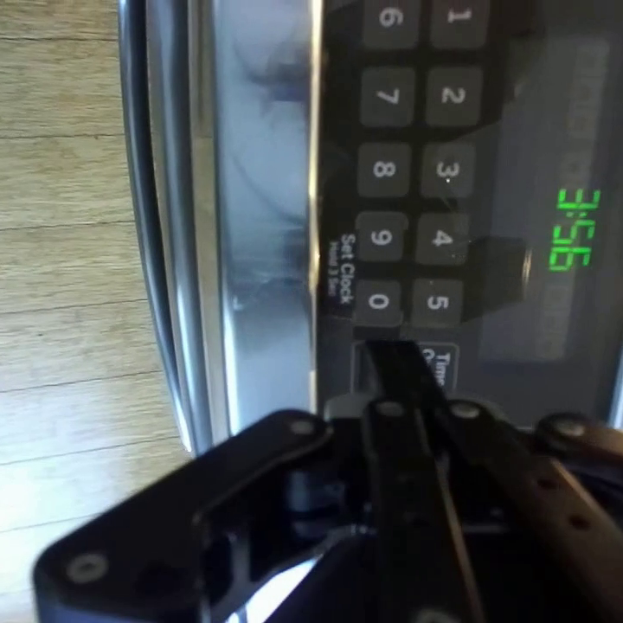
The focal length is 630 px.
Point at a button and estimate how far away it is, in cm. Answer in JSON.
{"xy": [385, 80], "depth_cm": 16.6}
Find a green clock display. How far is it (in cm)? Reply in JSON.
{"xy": [574, 230], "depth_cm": 17.9}
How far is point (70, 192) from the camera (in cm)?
100.3
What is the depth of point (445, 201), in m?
0.176
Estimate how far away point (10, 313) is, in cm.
103.9
